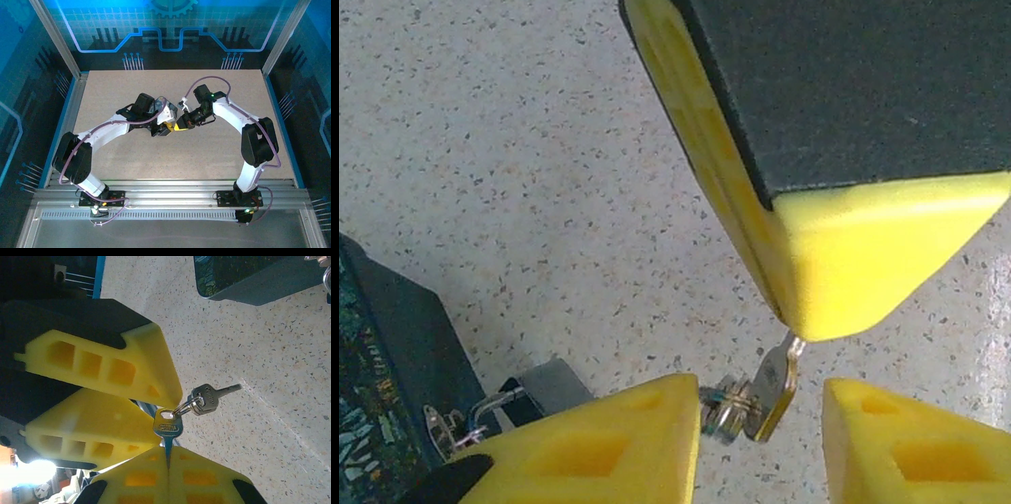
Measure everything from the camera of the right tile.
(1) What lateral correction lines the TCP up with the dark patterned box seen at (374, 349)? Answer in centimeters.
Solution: 11.6 left
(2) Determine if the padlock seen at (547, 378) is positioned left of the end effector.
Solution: yep
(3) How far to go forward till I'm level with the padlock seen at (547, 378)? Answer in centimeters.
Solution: 8.8
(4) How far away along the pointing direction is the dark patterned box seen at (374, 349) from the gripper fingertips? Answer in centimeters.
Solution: 5.2
